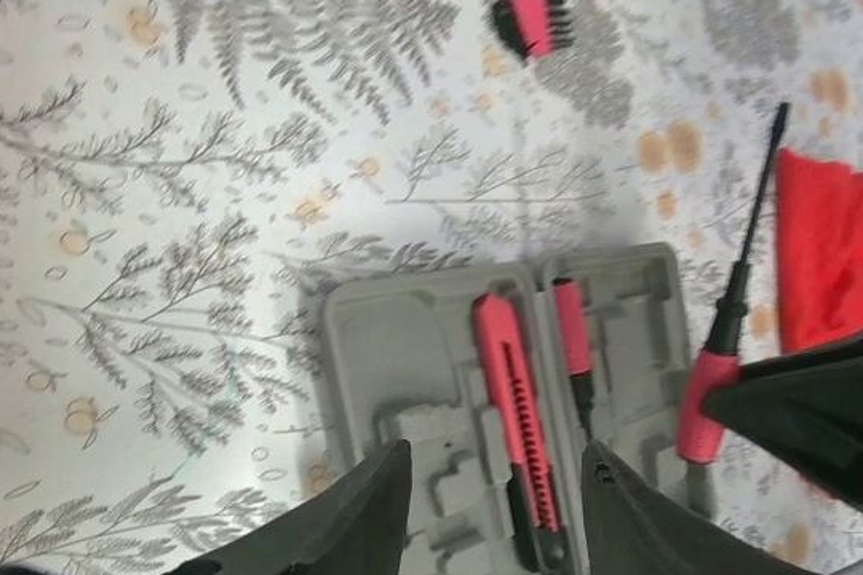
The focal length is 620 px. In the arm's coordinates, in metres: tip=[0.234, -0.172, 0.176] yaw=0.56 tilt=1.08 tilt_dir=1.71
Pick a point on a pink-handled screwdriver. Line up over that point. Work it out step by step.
Pink-handled screwdriver: at (699, 436)
Going straight down, the gripper lands at: (276, 436)
Offset right in the image ≈ 0.159 m
Offset up in the image ≈ -0.001 m
Image right, in the arm's axes = (cos(yaw), sin(yaw)) = (cos(0.56), sin(0.56)) = (0.847, 0.531)
Image up, in the arm's axes = (-sin(yaw), cos(yaw)) = (-0.531, 0.847)
Move = offset right × image right + offset up × image up = 0.159 × (0.847, 0.531) + (-0.001) × (-0.531, 0.847) = (0.135, 0.084) m
New position = tip + move = (0.234, -0.172) + (0.135, 0.084) = (0.369, -0.088) m
Length of the move = √(0.135² + 0.084²) = 0.159 m
Lined up before the move (within 0.02 m)? 0.159 ≥ 0.02, so no
